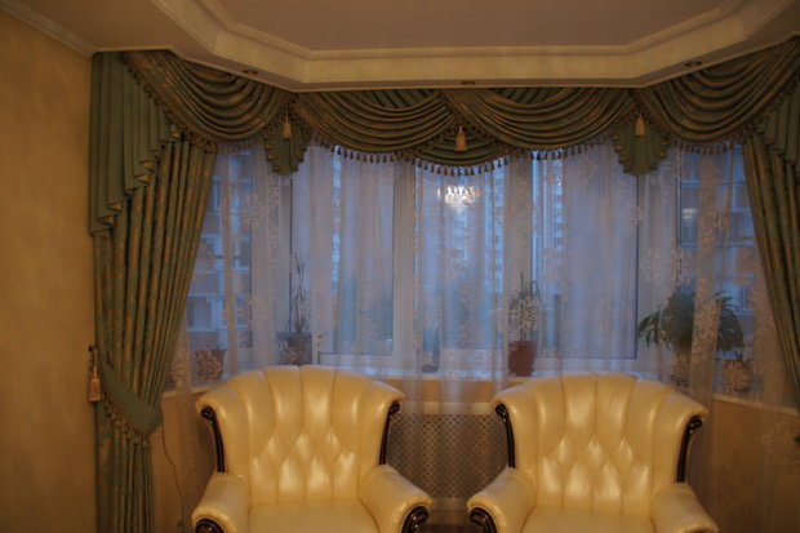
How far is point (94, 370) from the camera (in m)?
3.02
